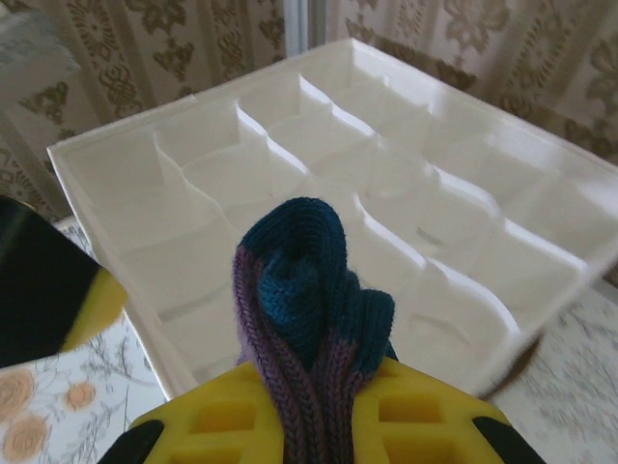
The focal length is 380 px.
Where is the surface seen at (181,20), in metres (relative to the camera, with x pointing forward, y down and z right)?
(0.409, -0.231, -0.143)

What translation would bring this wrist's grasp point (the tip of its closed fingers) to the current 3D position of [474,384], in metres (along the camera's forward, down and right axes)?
(0.092, 0.040, 0.080)

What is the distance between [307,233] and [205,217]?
203 millimetres

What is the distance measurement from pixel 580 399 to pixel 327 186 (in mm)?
245

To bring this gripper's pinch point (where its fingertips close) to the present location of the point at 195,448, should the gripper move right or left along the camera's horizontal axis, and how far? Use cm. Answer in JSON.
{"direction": "left", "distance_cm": 1.9}

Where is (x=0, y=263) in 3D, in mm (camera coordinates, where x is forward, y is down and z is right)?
(119, 10, -99)

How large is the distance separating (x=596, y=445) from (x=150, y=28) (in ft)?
1.74

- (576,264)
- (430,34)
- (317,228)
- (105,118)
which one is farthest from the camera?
(105,118)

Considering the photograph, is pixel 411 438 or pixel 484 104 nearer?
pixel 411 438

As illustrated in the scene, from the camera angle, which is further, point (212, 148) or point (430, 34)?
point (430, 34)

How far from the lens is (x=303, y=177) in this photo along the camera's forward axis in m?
0.30

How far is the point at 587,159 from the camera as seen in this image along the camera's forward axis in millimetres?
278

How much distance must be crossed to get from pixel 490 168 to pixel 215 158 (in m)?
0.23

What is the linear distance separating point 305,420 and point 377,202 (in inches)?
9.15

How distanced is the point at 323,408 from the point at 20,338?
11.8 cm

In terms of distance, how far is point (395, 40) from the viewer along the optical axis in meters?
0.42

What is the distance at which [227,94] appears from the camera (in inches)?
13.99

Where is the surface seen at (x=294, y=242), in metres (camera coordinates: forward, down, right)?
(0.087, 0.002, -0.004)

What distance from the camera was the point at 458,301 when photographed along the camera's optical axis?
0.766 ft

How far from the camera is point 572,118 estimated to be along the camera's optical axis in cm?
31.9

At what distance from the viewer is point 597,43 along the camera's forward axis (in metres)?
0.28

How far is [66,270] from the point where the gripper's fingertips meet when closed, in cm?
10.2

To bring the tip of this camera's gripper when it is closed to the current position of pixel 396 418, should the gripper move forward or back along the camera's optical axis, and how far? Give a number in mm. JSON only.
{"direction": "back", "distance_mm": 21}

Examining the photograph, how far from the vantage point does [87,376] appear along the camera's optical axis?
0.937 feet

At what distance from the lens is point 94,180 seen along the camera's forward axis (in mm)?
286

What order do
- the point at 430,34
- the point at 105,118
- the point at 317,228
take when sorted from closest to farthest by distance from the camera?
the point at 317,228, the point at 430,34, the point at 105,118

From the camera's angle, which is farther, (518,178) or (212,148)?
(212,148)
